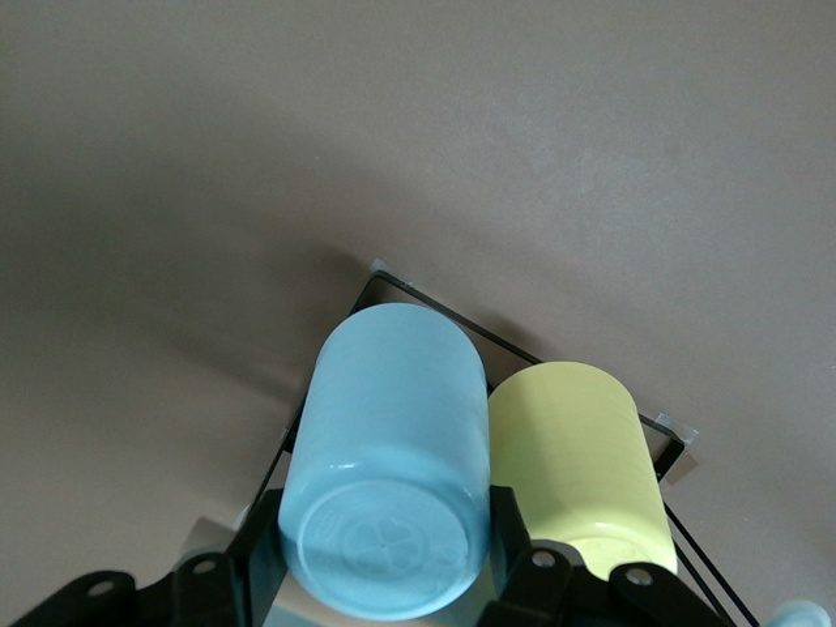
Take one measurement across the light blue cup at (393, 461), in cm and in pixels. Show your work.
Real size ≈ 5.5 cm
Opposite edges: (291, 461), (487, 461)
Size in the image = 487 − 291 = 196 px
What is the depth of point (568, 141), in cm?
28.3
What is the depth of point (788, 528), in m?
0.36
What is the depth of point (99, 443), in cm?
33.4
